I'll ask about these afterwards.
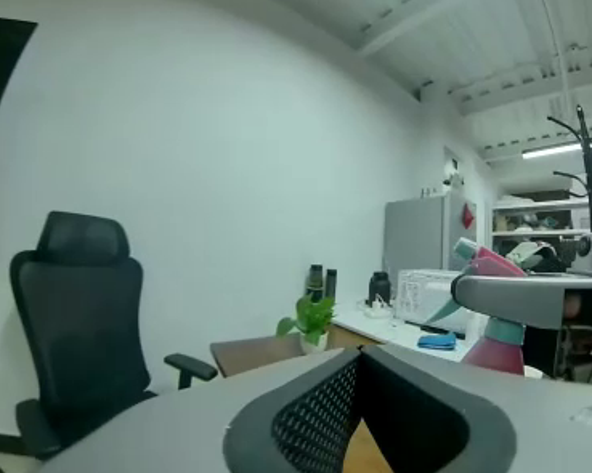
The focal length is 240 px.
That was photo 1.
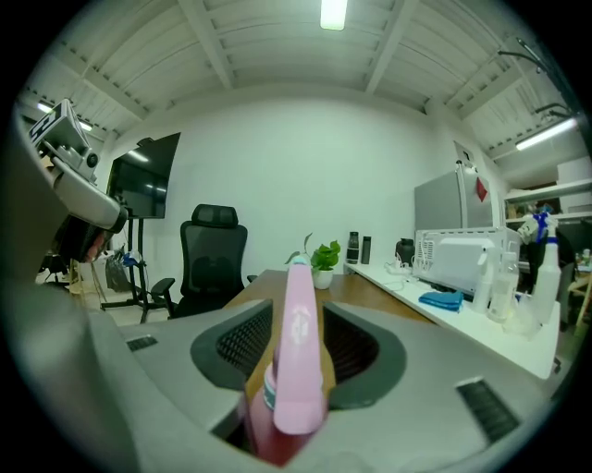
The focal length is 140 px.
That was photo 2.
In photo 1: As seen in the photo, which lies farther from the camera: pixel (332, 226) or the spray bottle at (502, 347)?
pixel (332, 226)

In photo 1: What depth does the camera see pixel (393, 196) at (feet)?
5.9 ft

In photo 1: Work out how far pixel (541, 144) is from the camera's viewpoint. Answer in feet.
7.1 ft

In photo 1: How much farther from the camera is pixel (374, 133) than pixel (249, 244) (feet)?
1.4 ft

